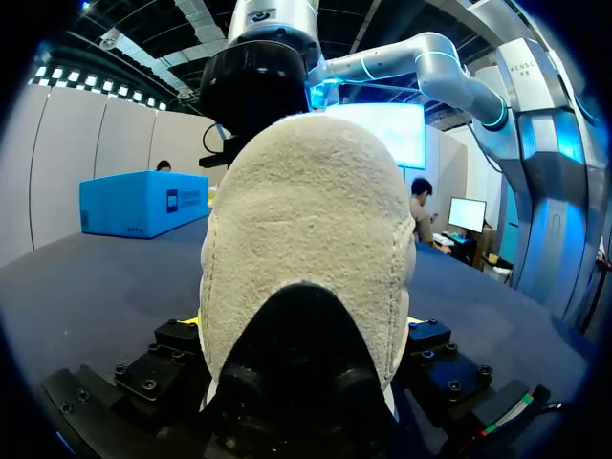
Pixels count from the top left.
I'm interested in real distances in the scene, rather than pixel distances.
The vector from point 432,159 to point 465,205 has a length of 0.7 metres.
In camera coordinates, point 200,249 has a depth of 0.3 metres.
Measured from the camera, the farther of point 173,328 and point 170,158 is point 170,158.
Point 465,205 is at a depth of 1.9 metres.
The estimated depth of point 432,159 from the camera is 2.0 metres.
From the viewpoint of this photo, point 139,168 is 1.7 metres away.
